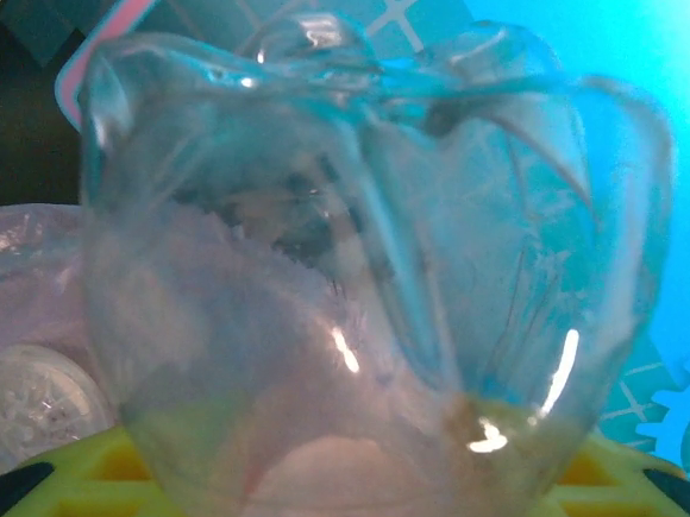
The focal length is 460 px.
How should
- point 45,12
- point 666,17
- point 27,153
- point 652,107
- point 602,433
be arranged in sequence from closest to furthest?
point 666,17
point 652,107
point 45,12
point 27,153
point 602,433

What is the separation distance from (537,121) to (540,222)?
0.196 feet

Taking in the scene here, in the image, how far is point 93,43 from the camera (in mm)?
290

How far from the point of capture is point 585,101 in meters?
0.251

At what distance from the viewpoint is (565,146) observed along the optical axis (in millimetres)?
262

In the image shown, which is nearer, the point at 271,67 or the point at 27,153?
the point at 271,67

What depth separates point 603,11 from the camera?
0.230 m

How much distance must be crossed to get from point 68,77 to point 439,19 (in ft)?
0.818

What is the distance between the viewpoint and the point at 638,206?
0.901 ft

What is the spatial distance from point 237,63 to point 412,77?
105 mm

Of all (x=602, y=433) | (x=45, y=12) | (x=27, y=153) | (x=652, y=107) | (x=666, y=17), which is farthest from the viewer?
(x=602, y=433)

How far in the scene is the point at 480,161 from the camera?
0.268 m

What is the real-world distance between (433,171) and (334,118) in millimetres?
66

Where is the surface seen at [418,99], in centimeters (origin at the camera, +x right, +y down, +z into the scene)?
(4.2, -9.2, 26.6)

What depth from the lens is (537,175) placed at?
268 millimetres

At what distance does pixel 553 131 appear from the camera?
0.259 metres

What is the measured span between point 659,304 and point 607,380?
7.1 cm

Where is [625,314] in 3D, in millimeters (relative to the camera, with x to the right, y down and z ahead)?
(189, 38, 313)

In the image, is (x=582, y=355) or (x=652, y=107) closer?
(x=652, y=107)

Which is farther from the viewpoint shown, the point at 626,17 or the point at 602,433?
the point at 602,433

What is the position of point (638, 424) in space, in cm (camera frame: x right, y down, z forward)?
(23.1, 13.1, 36.7)

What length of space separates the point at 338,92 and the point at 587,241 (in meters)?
0.178

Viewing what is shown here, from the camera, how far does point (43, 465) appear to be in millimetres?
63
